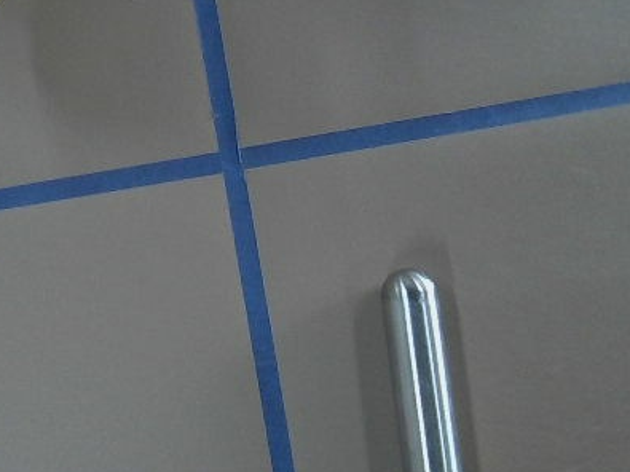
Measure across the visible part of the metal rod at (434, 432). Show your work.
Physical size ~ 2.3 cm
Edge pixels: (403, 437), (455, 430)
Apparent size = sqrt((455 - 403)**2 + (437 - 430)**2) = 52 px
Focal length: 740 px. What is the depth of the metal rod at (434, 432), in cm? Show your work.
Distance = focal length * physical size / apparent size = 740 * 2.3 / 52 = 32.7 cm
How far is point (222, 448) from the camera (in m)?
0.33
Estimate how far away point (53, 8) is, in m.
0.33
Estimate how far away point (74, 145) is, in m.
0.33
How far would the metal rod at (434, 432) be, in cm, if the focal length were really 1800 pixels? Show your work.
Distance = focal length * physical size / apparent size = 1800 * 2.3 / 52 = 79.6 cm
